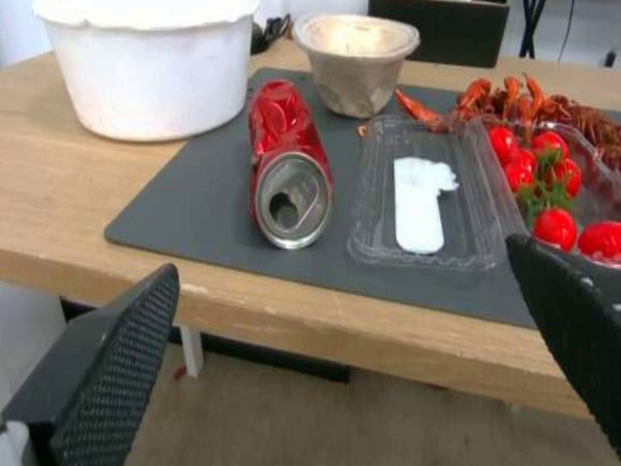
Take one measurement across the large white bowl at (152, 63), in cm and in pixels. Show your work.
Actual size ≈ 18.6 cm
Endpoints: (61, 69), (249, 57)
Size in the image = √((249 - 61)² + (69 - 57)²) = 188 px
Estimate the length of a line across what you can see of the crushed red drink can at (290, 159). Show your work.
Actual size ≈ 13.2 cm
Endpoints: (289, 81), (292, 248)
Size in the image = √((292 - 289)² + (248 - 81)²) = 167 px
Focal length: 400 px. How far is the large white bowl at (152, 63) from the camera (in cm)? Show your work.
Depth = focal length × actual size / size in the image = 400 × 18.6 / 188 = 39.6 cm
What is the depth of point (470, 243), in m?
0.29
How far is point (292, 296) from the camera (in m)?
0.25
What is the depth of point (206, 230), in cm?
30.0
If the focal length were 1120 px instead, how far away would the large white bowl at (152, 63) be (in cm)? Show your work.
Depth = focal length × actual size / size in the image = 1120 × 18.6 / 188 = 110.8 cm
